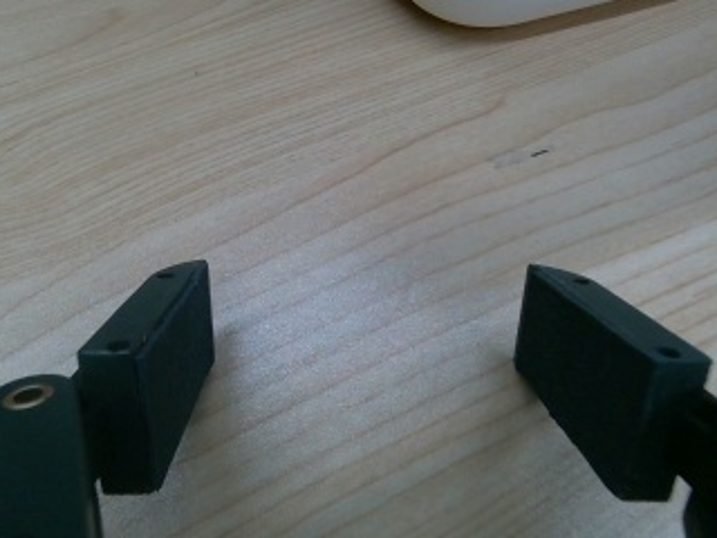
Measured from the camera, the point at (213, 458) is 9.4 cm away.
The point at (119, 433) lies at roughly 6.3 cm from the camera.
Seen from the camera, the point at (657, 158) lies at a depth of 14.3 cm.
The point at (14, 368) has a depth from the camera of 9.8 cm.
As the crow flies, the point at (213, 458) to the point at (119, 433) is 3.5 cm.
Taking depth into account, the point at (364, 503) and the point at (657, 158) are 12.3 cm apart.
